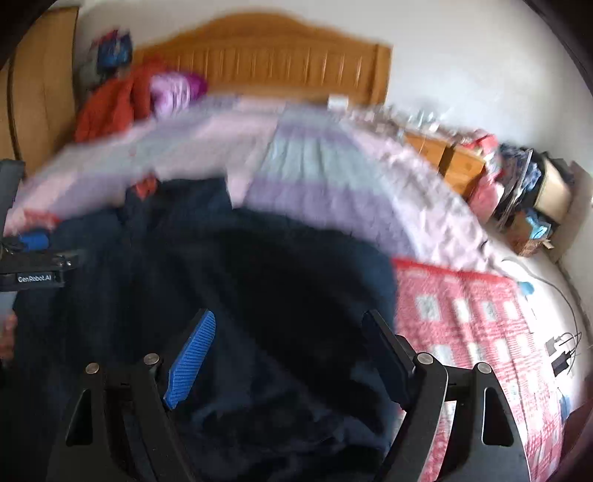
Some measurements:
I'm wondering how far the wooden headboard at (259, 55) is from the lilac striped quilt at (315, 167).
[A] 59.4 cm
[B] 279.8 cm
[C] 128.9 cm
C
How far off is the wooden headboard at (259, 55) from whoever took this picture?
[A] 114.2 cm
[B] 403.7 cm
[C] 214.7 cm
A
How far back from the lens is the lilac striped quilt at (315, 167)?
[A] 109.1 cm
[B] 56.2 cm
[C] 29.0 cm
B
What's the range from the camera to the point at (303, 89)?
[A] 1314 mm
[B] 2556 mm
A
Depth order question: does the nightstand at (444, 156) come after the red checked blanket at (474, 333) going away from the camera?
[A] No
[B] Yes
B
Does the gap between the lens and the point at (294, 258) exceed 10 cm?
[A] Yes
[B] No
A
